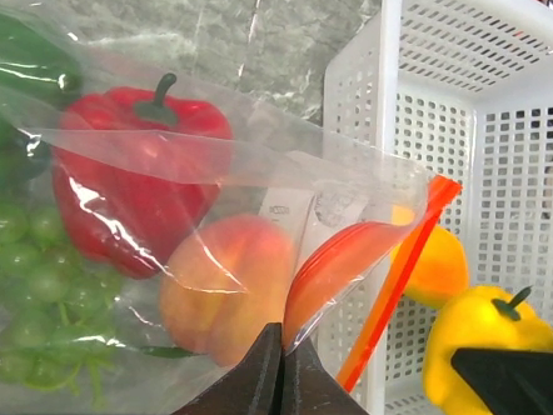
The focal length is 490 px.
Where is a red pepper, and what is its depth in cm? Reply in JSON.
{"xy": [125, 219], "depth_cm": 24.0}
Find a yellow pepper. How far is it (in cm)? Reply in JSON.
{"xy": [483, 316], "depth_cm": 30.4}
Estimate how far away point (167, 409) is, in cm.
32.5
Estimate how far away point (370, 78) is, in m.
0.28
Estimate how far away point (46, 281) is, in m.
0.24
